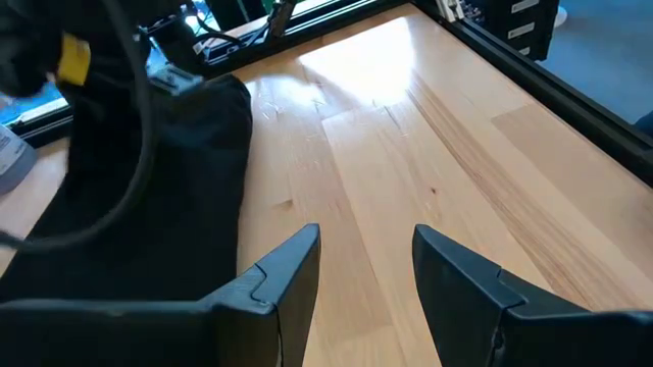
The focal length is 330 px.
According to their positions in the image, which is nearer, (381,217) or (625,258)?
(625,258)

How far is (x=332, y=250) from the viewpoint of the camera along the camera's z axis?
24.6cm

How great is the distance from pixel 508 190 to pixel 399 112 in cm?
13.4

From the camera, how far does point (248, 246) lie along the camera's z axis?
27.0cm

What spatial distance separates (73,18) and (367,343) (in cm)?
28.3

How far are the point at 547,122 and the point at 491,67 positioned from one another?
0.098 m

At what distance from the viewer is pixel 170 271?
26.6cm

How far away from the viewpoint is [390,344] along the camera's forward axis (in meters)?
0.192

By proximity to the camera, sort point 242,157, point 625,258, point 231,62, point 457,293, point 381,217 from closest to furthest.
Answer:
1. point 457,293
2. point 625,258
3. point 381,217
4. point 242,157
5. point 231,62

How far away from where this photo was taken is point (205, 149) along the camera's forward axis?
1.110ft

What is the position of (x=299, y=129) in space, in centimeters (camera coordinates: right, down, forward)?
(-3.2, -6.1, 35.7)

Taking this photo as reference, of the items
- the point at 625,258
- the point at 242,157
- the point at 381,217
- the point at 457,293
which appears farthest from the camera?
the point at 242,157

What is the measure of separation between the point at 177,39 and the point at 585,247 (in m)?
0.520

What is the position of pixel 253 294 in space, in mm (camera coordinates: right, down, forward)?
(-14, 21, 63)

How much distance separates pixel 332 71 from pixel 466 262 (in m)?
0.379

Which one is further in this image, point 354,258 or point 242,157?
point 242,157

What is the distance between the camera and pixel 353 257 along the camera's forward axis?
237 mm

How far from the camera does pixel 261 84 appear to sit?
0.451m

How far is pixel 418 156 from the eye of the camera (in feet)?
0.930

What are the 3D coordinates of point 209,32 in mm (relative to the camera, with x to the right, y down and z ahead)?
(-184, -238, 505)

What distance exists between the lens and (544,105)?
0.292m

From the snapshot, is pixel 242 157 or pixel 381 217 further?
pixel 242 157

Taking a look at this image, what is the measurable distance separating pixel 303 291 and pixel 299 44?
0.487 meters
